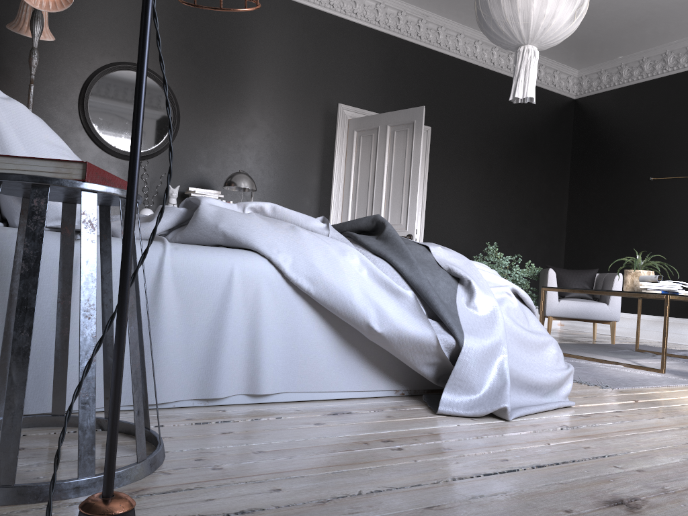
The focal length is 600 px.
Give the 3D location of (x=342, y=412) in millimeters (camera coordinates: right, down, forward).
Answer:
(-6, 532, 2228)

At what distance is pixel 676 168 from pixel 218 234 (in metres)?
7.33

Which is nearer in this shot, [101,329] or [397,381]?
[101,329]

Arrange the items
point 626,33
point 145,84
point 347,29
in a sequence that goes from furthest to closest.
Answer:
point 626,33 → point 347,29 → point 145,84

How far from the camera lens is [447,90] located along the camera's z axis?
777cm

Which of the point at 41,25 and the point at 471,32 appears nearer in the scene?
the point at 41,25

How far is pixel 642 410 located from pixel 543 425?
0.78 meters

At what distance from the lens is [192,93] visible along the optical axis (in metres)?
5.99

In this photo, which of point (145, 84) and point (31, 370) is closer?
point (145, 84)

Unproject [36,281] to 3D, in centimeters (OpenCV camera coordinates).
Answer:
(-65, 2, 127)

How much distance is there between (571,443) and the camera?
2.01 m

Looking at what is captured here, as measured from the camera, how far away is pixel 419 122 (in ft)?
20.6

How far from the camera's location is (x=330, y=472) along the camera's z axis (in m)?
1.52

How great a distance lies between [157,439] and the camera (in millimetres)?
1587

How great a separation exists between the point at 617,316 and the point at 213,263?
5649 mm

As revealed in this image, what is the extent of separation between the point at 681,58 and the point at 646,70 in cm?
47

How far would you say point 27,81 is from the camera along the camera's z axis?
5.21 metres

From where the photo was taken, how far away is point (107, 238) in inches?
66.0

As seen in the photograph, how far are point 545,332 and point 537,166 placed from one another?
21.2ft

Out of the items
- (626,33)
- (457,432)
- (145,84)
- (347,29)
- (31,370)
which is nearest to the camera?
(145,84)

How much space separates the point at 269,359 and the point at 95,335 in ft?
3.24

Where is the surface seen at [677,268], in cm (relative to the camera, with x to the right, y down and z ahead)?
(428, -2, 763)

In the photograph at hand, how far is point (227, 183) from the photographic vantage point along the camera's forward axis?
5579mm
